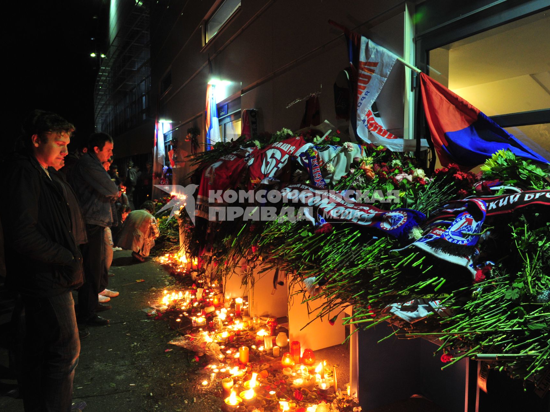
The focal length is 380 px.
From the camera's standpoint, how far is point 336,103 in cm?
459

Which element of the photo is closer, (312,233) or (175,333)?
(312,233)

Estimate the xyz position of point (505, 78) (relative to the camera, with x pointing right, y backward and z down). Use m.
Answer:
(2.79, -4.57, -1.55)

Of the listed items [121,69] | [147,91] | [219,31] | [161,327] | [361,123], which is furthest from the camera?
[121,69]

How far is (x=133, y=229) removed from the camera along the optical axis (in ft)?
25.7

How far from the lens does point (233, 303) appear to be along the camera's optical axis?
17.3ft

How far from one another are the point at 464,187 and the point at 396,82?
6.03 feet

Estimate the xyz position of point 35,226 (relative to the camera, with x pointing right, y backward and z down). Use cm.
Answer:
(-146, -231, 13)

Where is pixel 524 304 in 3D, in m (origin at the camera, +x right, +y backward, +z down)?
(1.05, -1.58, 0.41)

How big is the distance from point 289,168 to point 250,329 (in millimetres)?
2215

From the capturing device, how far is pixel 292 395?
10.2ft

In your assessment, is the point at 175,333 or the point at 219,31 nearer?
the point at 175,333

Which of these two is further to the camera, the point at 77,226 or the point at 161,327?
the point at 161,327

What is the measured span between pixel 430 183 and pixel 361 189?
0.52 meters

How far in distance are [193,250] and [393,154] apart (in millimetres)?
2334

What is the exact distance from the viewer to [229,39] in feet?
28.2

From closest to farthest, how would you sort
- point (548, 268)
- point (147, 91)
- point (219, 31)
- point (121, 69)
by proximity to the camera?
point (548, 268), point (219, 31), point (147, 91), point (121, 69)

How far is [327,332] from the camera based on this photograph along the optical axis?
3.98 metres

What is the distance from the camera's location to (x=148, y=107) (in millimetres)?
19915

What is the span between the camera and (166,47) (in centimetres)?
1469

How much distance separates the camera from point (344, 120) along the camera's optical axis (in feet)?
15.8

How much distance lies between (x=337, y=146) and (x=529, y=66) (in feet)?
7.21

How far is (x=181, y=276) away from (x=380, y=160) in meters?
4.68
